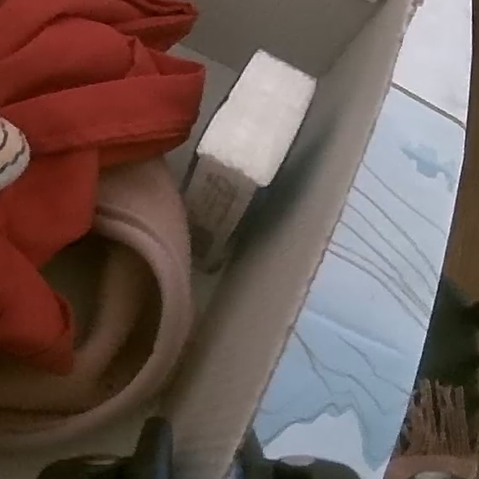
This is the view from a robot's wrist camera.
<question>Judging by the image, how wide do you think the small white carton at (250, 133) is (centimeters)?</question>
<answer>2.5 centimeters</answer>
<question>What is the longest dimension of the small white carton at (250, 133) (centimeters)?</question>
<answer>6.4 centimeters</answer>
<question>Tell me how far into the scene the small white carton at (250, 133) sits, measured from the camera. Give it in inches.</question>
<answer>7.3 inches</answer>
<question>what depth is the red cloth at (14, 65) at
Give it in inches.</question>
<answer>6.8 inches</answer>
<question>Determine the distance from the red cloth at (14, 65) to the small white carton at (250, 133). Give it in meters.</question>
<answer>0.075 meters</answer>
